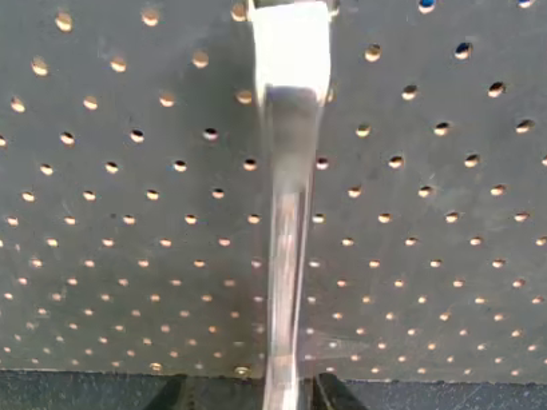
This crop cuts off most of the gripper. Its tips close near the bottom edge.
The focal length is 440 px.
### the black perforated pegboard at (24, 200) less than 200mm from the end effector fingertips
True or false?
true

